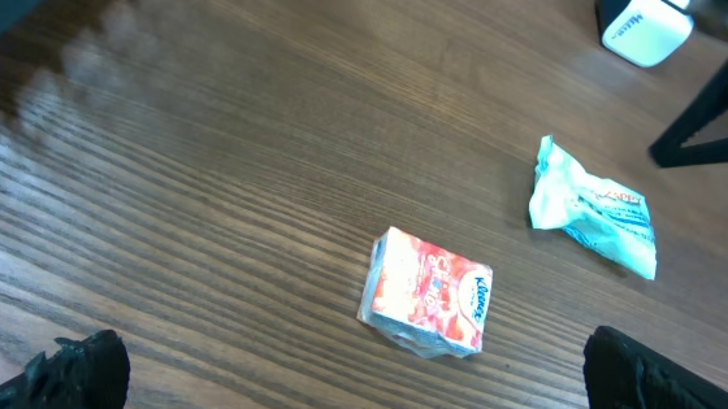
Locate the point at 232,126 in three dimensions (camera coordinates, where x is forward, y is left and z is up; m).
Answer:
(0.269, 0.084, 0.050)

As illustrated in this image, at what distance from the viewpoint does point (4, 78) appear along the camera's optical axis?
228 millimetres

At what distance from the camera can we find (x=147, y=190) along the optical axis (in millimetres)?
233

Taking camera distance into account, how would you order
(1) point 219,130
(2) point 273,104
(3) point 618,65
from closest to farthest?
(1) point 219,130 → (2) point 273,104 → (3) point 618,65

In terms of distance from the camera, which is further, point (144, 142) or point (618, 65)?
point (618, 65)

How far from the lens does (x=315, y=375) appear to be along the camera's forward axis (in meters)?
0.227

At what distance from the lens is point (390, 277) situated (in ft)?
0.769

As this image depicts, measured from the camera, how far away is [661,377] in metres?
0.069

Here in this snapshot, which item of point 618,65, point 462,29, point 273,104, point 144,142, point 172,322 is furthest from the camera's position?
point 618,65

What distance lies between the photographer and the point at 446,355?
26.0 centimetres

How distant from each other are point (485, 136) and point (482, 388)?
19.8 centimetres

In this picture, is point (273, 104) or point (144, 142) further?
point (273, 104)

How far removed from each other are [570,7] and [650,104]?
0.498 ft

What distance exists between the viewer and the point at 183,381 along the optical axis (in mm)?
203

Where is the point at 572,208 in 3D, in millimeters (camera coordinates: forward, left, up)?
(329, -164, -3)

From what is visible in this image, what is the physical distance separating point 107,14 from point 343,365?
26.2 centimetres

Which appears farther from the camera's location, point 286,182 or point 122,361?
point 286,182

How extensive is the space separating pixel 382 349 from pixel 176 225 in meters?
0.136

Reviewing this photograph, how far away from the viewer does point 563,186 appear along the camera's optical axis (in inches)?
13.24

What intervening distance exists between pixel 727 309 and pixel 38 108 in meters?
0.557

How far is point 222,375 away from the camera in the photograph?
0.689 ft

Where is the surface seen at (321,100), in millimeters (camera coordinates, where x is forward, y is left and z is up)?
(305, 30, 75)

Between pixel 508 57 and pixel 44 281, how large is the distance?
0.409m
